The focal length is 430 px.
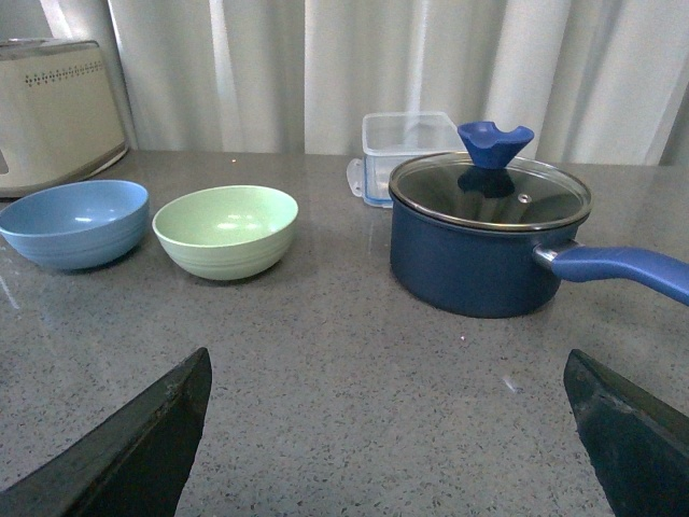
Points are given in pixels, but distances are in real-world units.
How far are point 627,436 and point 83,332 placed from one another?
380mm

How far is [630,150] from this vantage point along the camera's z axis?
70.7 centimetres

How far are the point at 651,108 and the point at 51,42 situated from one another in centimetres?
91.4

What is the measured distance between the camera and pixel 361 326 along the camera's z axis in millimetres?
354

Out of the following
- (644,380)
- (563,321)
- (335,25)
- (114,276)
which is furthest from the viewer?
(335,25)

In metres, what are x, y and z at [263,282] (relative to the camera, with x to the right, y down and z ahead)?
(-0.078, 0.018, 0.408)

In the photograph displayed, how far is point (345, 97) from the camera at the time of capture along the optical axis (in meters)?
0.704

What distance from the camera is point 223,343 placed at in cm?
33.8

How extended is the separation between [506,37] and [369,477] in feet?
2.123

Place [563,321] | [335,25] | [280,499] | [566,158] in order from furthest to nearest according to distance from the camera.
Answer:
[566,158] → [335,25] → [563,321] → [280,499]

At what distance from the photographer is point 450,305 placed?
36.4 cm

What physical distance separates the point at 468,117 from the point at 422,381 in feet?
1.822

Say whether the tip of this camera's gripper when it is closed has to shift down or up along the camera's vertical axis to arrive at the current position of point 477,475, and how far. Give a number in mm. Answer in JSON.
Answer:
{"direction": "down", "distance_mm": 98}

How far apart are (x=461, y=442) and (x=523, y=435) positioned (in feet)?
0.131

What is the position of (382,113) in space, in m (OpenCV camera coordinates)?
(0.064, -0.253, 0.720)

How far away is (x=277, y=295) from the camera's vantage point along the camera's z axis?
392 mm

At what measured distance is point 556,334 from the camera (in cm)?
34.4

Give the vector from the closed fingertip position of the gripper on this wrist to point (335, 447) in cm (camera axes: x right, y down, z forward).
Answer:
(-1.4, 8.8, 15.7)

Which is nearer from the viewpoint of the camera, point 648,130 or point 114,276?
point 114,276

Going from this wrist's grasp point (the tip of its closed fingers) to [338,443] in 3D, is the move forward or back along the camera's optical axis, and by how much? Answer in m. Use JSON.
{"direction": "forward", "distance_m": 0.159}

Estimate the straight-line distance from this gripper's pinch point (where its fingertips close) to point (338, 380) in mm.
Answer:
211

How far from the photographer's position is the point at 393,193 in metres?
0.371

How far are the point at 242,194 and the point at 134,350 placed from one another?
0.205m

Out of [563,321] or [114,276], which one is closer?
[563,321]

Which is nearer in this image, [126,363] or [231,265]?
[126,363]

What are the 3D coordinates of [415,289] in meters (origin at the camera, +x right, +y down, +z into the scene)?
(0.062, 0.023, 0.383)

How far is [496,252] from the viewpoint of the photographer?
0.322 m
